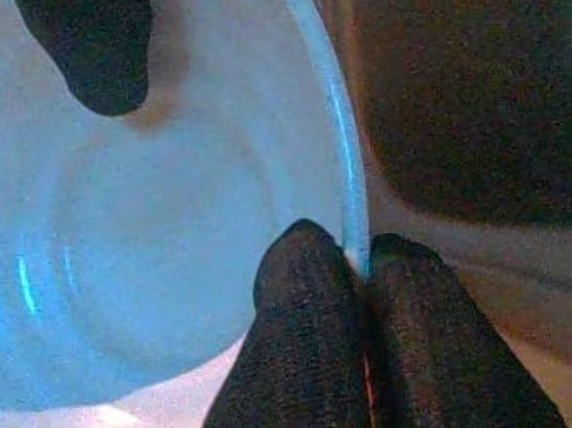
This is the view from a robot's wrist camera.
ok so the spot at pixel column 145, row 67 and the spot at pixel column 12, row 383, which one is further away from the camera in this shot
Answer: the spot at pixel column 12, row 383
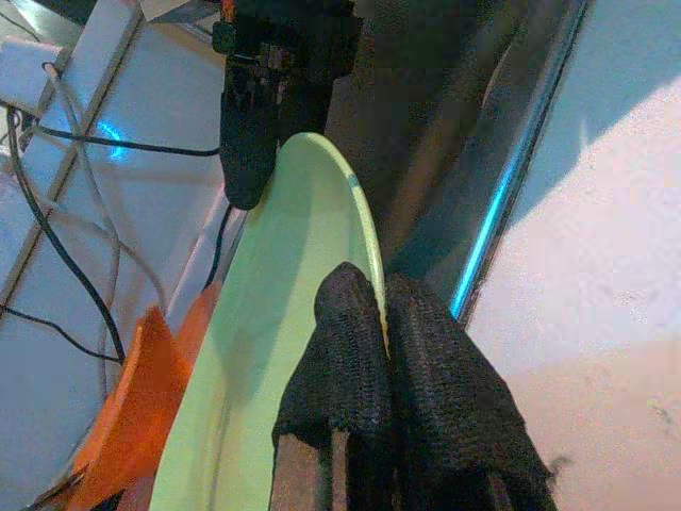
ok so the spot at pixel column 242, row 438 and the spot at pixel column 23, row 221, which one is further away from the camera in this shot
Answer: the spot at pixel column 23, row 221
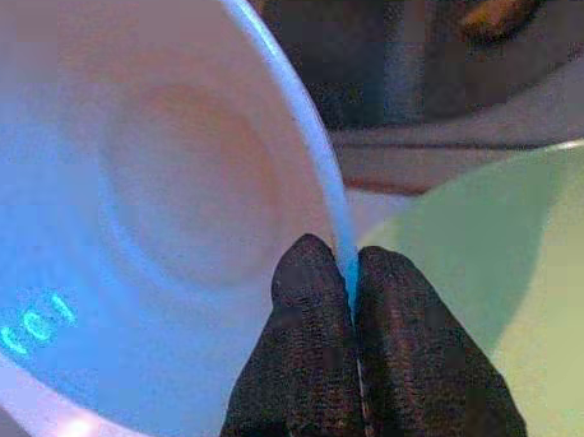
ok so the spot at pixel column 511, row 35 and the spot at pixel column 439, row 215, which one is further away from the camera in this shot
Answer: the spot at pixel column 511, row 35
